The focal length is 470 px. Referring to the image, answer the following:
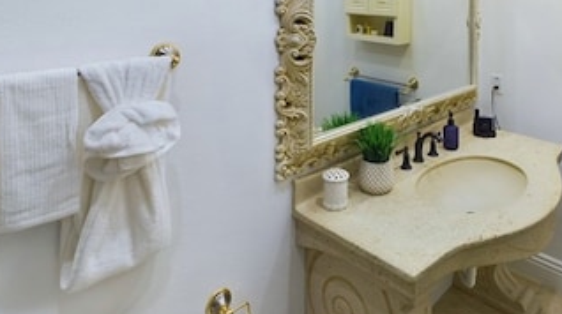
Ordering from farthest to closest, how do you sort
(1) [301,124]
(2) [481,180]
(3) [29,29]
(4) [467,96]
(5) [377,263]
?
(4) [467,96] → (2) [481,180] → (1) [301,124] → (5) [377,263] → (3) [29,29]

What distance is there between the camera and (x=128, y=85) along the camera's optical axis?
1.01m

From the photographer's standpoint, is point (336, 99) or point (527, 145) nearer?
point (336, 99)

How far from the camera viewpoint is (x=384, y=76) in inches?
65.9

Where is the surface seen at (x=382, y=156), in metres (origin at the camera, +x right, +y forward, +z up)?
(0.33, 1.46, 0.00)

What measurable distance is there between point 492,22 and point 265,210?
4.86 ft

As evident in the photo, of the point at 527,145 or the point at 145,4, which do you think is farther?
the point at 527,145

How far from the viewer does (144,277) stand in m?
1.17

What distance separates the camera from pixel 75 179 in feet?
3.22

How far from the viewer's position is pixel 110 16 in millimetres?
1032

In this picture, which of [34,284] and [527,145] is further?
[527,145]

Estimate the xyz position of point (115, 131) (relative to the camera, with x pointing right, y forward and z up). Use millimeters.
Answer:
(-291, 950, 45)

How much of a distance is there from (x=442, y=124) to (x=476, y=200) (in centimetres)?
43

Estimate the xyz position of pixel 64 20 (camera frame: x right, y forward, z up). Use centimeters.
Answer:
(-39, 98, 25)

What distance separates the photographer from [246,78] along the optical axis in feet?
4.09

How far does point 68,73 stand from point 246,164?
48 centimetres

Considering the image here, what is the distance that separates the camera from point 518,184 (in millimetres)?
1583

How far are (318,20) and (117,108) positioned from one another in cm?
65

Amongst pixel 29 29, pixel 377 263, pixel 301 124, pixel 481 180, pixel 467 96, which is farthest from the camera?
pixel 467 96

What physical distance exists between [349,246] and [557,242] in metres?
1.44

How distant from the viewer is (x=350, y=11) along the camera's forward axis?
1.49 meters

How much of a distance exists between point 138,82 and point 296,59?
0.45 m

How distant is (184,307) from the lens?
1.25 m
